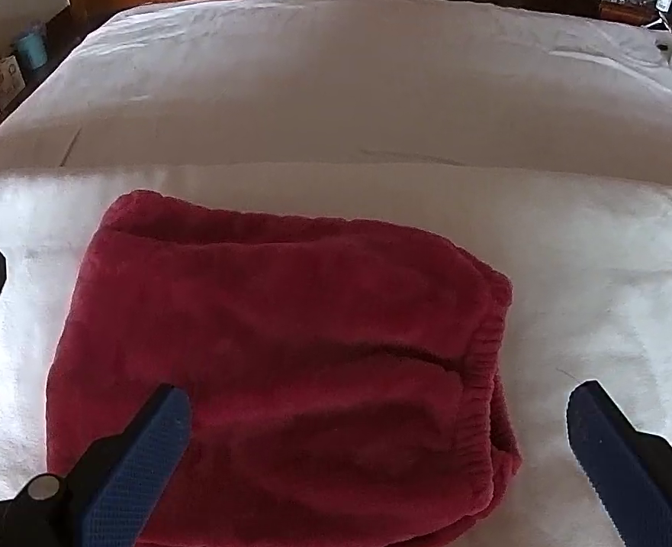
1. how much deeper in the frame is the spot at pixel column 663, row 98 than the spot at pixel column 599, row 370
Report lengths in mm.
479 mm
